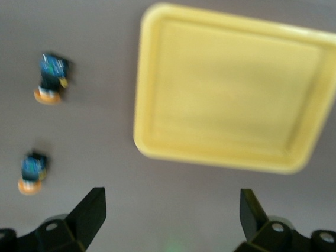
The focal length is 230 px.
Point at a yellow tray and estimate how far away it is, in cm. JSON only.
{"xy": [242, 86], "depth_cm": 41.0}
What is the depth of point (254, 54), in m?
0.39
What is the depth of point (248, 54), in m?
0.39
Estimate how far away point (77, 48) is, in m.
0.38
